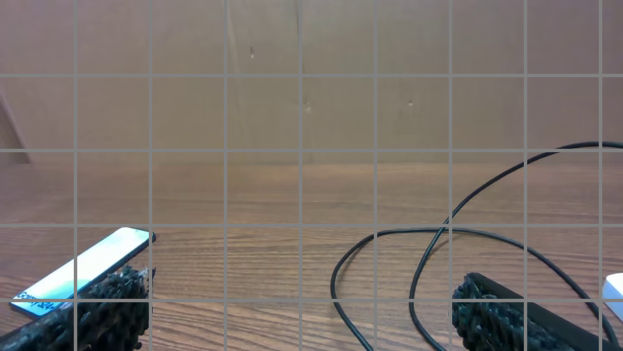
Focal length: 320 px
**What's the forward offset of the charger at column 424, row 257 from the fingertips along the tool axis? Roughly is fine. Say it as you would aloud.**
nine inches

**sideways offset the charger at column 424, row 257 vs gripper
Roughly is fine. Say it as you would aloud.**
five inches to the right

